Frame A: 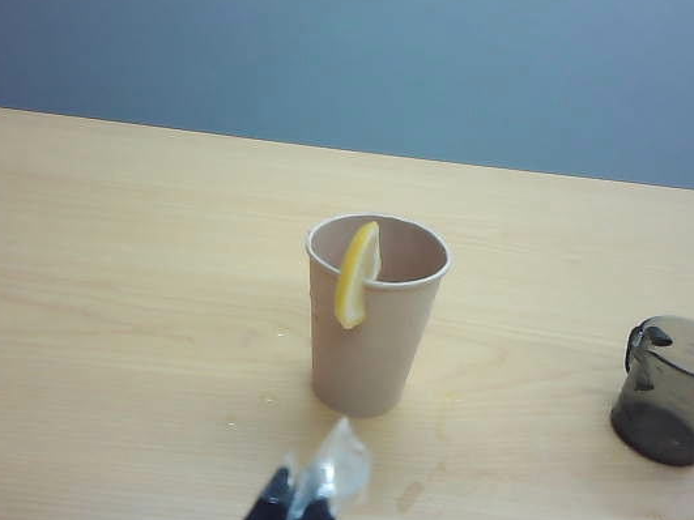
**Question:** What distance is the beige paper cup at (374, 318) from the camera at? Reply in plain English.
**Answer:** From the lens, the beige paper cup at (374, 318) is about 27.9 cm away.

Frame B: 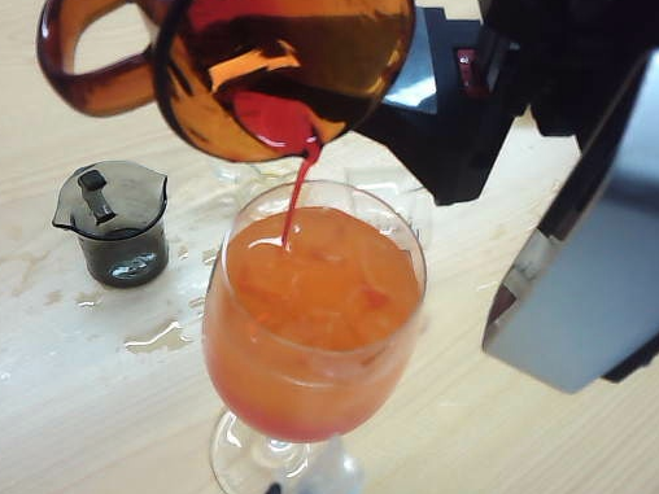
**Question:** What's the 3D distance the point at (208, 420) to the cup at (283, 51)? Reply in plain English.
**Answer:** distance from the point at (208, 420) to the cup at (283, 51) is roughly 25.7 cm

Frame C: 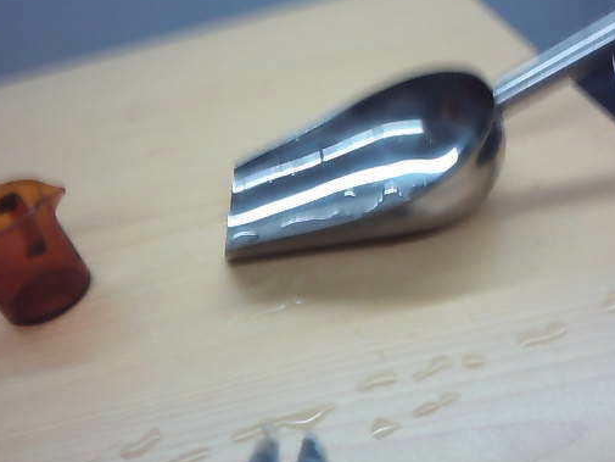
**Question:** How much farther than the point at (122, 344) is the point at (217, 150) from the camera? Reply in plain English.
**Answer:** Measured from the camera, the point at (217, 150) sits behind the point at (122, 344) by 14.1 cm.

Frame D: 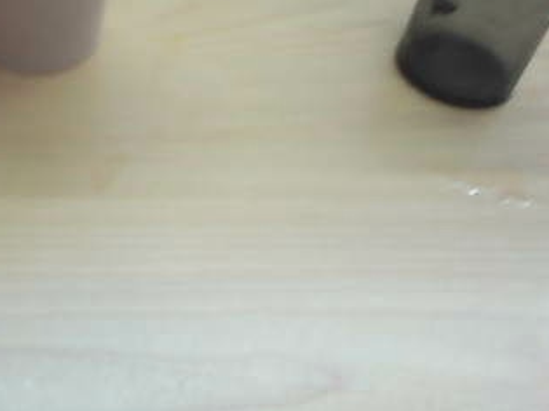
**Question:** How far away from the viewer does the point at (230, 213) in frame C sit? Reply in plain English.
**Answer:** Relative to the camera, the point at (230, 213) in frame C sits at a depth of 33.7 cm.

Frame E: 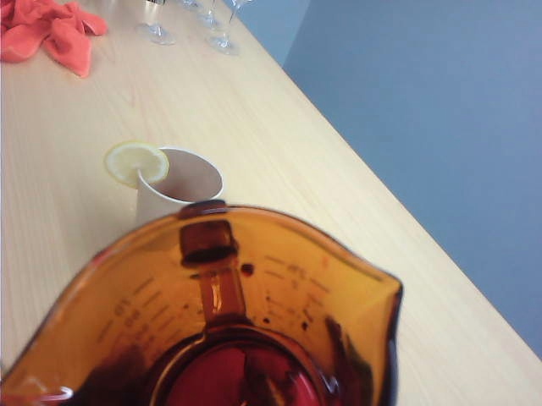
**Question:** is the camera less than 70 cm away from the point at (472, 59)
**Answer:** No

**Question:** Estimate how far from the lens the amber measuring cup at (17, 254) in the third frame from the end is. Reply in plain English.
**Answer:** Looking through the camera, the amber measuring cup at (17, 254) in the third frame from the end is about 29.5 cm away.

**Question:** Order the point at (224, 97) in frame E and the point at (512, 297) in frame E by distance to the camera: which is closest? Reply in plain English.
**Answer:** Of the point at (224, 97) in frame E and the point at (512, 297) in frame E, nearest the camera position is the point at (224, 97) in frame E.

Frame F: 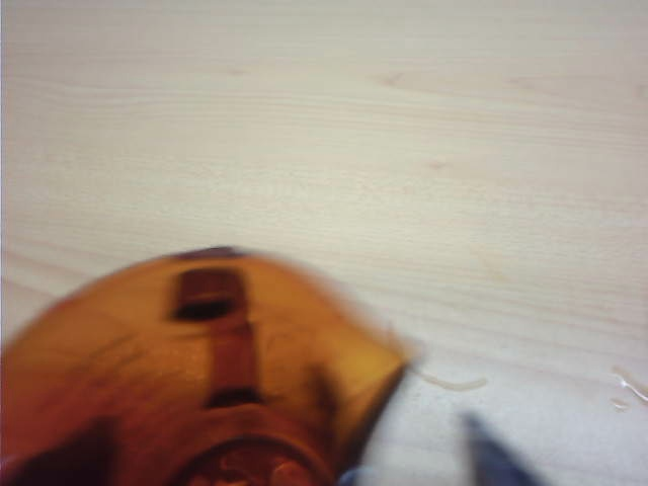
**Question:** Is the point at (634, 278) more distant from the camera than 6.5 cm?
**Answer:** Yes

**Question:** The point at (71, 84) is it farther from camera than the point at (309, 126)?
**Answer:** Yes

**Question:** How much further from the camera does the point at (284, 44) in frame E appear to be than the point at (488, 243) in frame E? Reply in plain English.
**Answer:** The additional distance from the camera to the point at (284, 44) in frame E, beyond the point at (488, 243) in frame E, is 102.5 cm.

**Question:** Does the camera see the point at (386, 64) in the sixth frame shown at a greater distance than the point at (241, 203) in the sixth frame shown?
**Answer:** Yes

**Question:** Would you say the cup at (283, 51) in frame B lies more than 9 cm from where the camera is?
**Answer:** Yes

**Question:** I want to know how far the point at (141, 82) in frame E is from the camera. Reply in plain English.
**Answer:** The z-distance from the camera to the point at (141, 82) in frame E is 59.4 cm.

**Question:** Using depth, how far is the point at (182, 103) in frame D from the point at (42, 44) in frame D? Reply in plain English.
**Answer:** The distance separating the point at (182, 103) in frame D and the point at (42, 44) in frame D is roughly 5.3 cm.

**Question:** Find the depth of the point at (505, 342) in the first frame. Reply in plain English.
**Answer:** Seen from the camera, the point at (505, 342) in the first frame lies at a depth of 40.4 cm.

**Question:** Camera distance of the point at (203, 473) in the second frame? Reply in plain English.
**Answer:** The camera is separated from the point at (203, 473) in the second frame by 32.8 cm.

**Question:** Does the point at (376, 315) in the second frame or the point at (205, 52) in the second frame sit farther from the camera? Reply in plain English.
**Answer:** Between the point at (205, 52) in the second frame and the point at (376, 315) in the second frame, the one that lies farther from the camera is the point at (376, 315) in the second frame.

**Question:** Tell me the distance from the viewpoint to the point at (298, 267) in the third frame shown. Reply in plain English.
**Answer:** The distance from the camera to the point at (298, 267) in the third frame shown is 30.3 cm.

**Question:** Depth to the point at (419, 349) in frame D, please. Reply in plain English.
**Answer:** Looking through the camera, the point at (419, 349) in frame D is about 23.6 cm away.

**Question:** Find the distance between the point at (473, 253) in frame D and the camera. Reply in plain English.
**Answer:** The point at (473, 253) in frame D sits 26.9 cm from the camera.

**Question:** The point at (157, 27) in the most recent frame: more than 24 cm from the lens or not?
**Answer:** Yes

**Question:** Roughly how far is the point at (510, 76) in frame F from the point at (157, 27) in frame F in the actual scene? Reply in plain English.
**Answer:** The estimated distance from the point at (157, 27) in frame F to the point at (510, 76) in frame F is 25.5 cm.

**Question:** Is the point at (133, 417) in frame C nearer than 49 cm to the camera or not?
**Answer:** Yes

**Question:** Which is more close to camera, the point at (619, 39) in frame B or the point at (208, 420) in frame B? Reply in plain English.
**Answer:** In the comparison between the point at (619, 39) in frame B and the point at (208, 420) in frame B, the closer to the camera is the point at (619, 39) in frame B.

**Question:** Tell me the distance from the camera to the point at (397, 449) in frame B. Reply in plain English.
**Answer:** Measured from the camera, the point at (397, 449) in frame B is 35.3 cm away.

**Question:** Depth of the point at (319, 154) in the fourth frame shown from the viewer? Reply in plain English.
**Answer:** The distance from the camera to the point at (319, 154) in the fourth frame shown is 28.7 cm.

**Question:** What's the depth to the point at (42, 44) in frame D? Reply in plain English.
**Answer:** Looking through the camera, the point at (42, 44) in frame D is about 27.3 cm away.

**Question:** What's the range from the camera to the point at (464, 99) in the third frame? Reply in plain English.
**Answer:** The distance between the lens and the point at (464, 99) in the third frame is 30.3 cm.

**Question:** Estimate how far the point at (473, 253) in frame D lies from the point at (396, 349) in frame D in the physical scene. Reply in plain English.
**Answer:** The distance separating the point at (396, 349) in frame D and the point at (473, 253) in frame D is roughly 5.3 cm.

